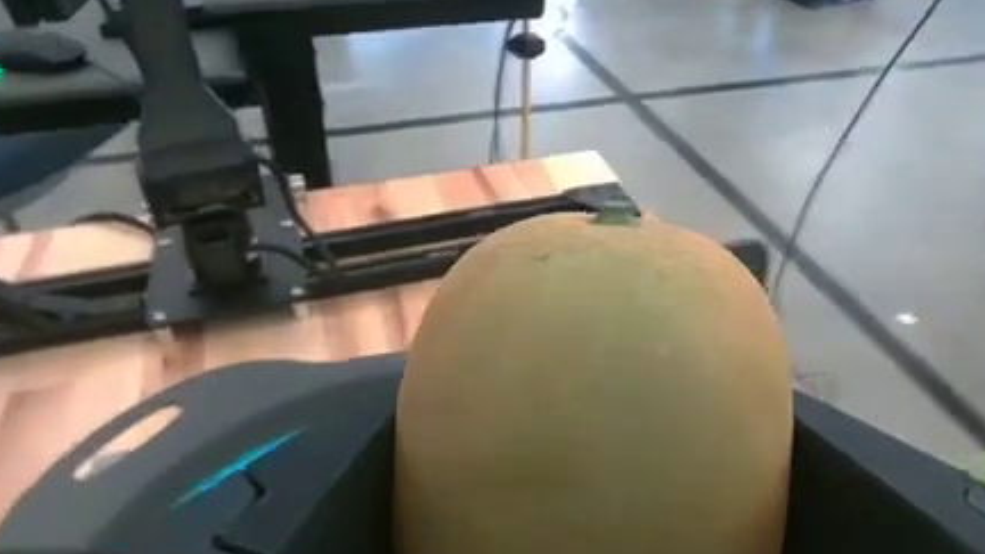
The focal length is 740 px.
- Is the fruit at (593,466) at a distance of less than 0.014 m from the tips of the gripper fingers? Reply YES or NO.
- NO
